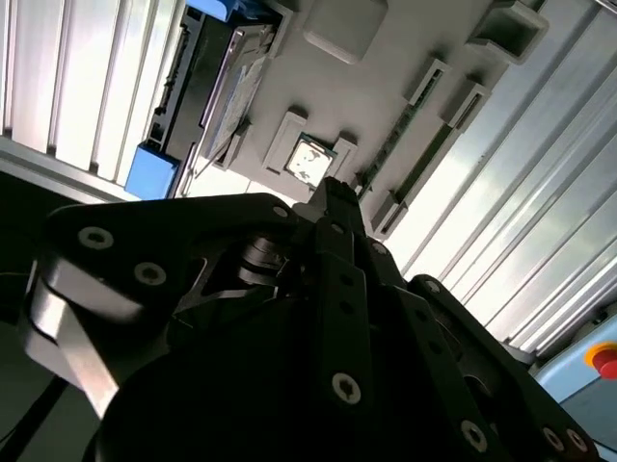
### Give me the depth of the disk at pixel column 198, row 87. Give it in centimeters.
Roughly 16.8 centimetres from the viewpoint.

### what is distance of pixel column 481, row 77 to the camera
Give it in centimeters.
Roughly 29.5 centimetres from the viewpoint.

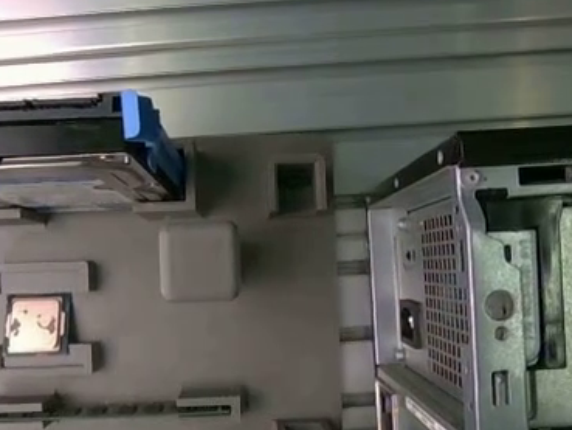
### Give me the depth of pixel column 281, row 31. Give it in centimeters.
Roughly 38.0 centimetres from the viewpoint.

### what is distance of the grey fixture plate at pixel column 149, row 357 to the camera
Give it in centimeters.
Roughly 35.2 centimetres from the viewpoint.

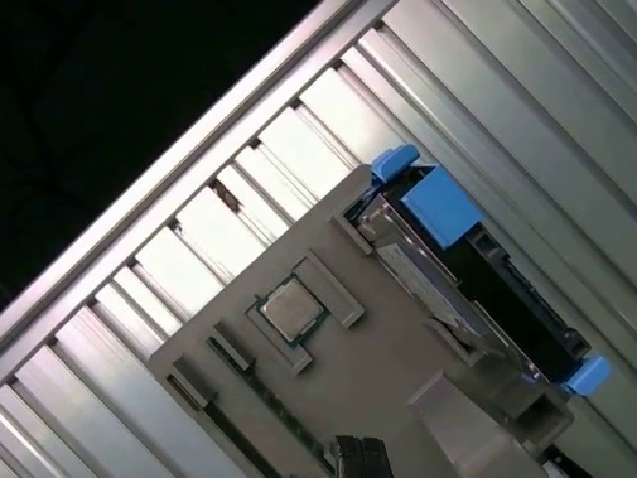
### Give me the depth of the grey fixture at pixel column 390, row 362. Give it in centimeters.
Roughly 33.5 centimetres from the viewpoint.

### what is distance of pixel column 376, row 211 to the camera
Give it in centimeters.
Roughly 21.5 centimetres from the viewpoint.

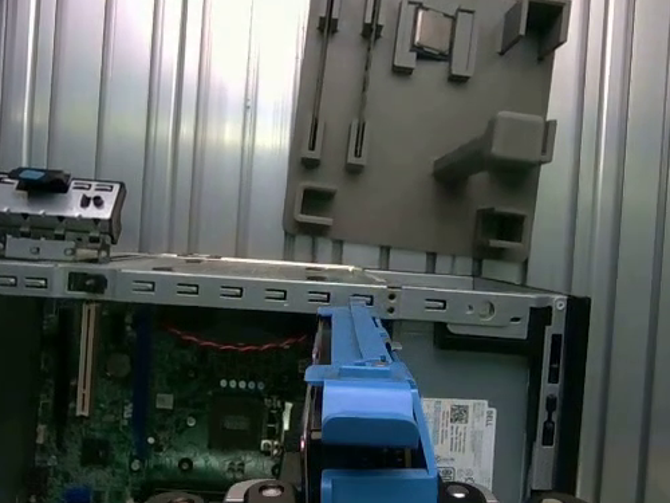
### Give me the depth of pixel column 387, row 146. Give it in centimeters.
Roughly 43.3 centimetres from the viewpoint.

### what is distance of the motherboard at pixel column 207, row 416 to the camera
Give it in centimeters.
Roughly 42.0 centimetres from the viewpoint.

